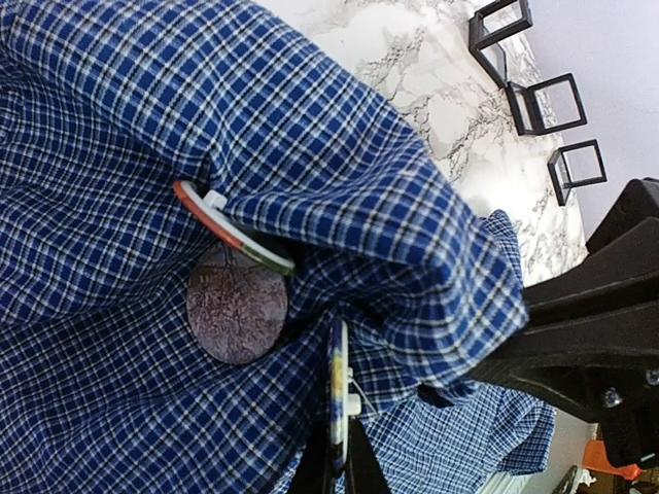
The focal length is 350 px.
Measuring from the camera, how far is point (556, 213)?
0.432 m

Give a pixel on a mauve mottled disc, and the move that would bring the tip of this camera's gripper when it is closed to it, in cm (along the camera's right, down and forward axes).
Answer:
(237, 304), offset (-3.4, -3.6, 2.0)

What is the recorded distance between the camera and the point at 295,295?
106 millimetres

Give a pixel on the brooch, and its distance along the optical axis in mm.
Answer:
(232, 228), 79 mm

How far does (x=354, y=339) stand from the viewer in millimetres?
99

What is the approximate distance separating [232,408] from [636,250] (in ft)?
0.415

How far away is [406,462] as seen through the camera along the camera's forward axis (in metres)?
0.204

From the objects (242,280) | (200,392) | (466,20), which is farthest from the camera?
(466,20)

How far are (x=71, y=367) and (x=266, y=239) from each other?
0.315 feet

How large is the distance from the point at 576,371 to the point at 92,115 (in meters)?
0.190

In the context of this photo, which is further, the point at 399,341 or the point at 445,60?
the point at 445,60

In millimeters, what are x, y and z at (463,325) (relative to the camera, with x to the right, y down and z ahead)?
(29, 16, 74)

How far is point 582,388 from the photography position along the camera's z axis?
94mm

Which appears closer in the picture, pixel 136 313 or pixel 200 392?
pixel 200 392

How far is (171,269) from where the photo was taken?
0.381 ft

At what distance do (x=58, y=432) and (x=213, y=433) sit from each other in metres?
0.065

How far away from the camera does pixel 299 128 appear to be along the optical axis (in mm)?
92

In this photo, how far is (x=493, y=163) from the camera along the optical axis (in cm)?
31.6

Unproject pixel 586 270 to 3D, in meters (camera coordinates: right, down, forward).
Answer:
(0.071, 0.005, 0.082)
